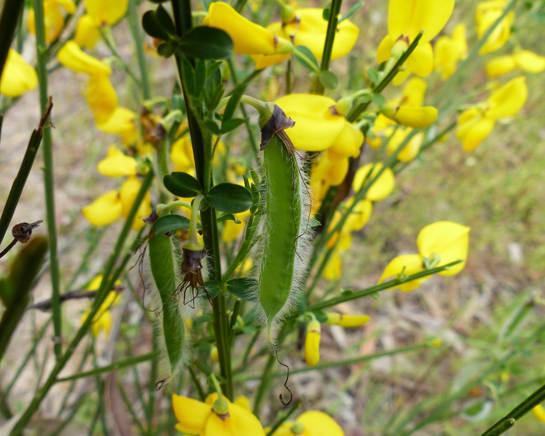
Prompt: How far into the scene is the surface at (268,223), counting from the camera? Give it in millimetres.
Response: The camera is 114 millimetres from the surface at (268,223).

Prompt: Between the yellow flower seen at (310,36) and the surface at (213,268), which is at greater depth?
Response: The yellow flower seen at (310,36) is farther.

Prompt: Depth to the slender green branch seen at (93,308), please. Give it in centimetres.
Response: Somewhere near 16.8 centimetres.

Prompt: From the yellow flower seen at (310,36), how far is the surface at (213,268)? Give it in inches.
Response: roughly 2.6 inches

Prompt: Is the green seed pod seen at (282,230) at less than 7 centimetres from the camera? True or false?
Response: false

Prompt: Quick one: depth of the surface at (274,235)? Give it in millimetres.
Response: The surface at (274,235) sits about 115 millimetres away.

